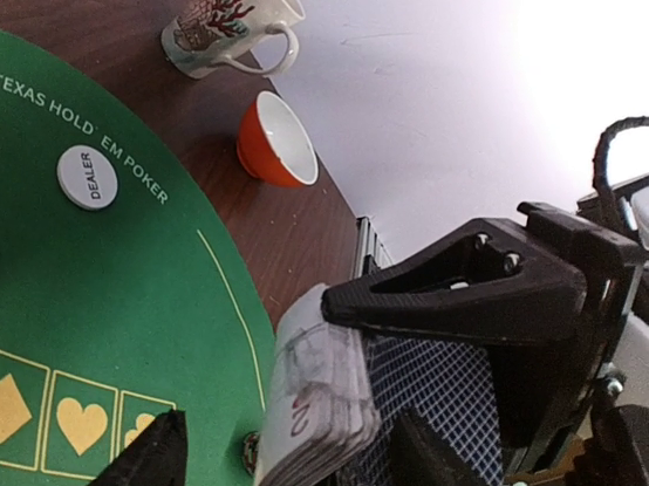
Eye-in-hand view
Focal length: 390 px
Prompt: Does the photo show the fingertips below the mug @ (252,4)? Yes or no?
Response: Yes

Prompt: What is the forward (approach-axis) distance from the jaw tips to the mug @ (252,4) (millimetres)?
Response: 328 mm

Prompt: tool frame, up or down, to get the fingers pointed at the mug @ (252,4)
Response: Up

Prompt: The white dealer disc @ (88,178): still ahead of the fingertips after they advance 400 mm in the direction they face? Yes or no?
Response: No

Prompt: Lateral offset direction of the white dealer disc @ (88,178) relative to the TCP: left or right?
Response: Left

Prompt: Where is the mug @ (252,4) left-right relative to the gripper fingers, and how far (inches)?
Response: Left by 1.5 in

